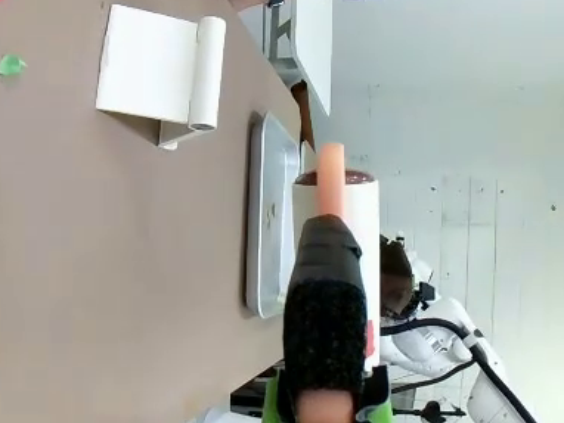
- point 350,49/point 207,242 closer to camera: point 207,242
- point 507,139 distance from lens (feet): 12.0
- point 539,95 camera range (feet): 11.7
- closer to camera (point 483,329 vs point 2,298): point 2,298
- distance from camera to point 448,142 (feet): 12.3
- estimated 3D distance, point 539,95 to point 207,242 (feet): 11.8
